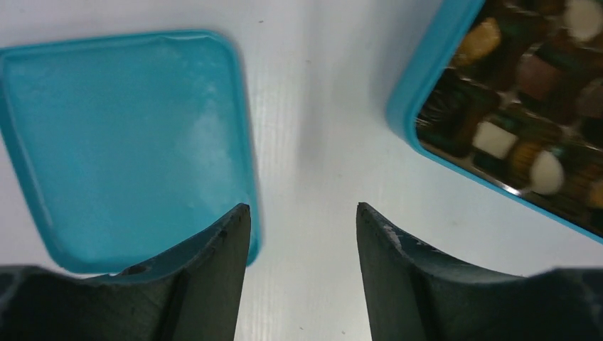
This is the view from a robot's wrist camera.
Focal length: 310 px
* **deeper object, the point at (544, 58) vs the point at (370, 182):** point at (370, 182)
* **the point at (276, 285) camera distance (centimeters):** 27
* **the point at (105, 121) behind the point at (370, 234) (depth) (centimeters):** 12
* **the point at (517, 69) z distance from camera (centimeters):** 19
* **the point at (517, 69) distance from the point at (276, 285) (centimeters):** 24
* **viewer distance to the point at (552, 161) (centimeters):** 20
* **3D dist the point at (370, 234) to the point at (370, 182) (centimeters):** 13
